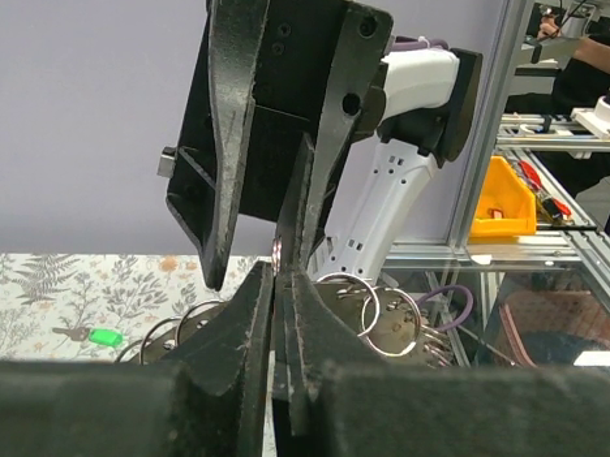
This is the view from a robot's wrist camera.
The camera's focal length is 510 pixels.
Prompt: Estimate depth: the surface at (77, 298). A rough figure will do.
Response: 75 centimetres

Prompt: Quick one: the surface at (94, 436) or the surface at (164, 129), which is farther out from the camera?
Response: the surface at (164, 129)

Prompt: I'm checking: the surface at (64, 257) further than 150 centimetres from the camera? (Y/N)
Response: N

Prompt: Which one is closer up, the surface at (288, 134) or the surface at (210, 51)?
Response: the surface at (210, 51)

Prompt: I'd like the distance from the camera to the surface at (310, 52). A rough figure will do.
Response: 21 centimetres

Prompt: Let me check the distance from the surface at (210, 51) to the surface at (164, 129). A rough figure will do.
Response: 62 centimetres

